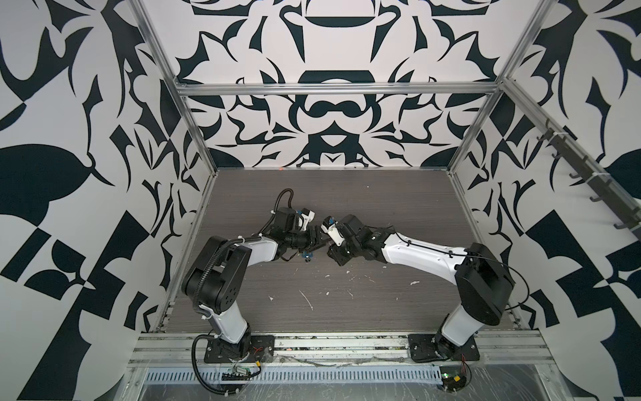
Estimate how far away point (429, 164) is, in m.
1.285
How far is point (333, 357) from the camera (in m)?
0.746
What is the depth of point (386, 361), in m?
0.736
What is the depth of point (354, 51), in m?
0.866
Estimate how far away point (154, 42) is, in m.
0.815
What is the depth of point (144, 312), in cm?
79.6
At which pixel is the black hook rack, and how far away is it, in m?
(608, 191), 0.564 m
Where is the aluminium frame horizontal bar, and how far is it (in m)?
(483, 88), 0.965 m
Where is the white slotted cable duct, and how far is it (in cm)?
(170, 376), 71.4 cm
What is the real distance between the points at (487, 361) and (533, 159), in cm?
63.2
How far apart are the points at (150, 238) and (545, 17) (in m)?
1.421
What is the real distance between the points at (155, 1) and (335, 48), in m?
0.560
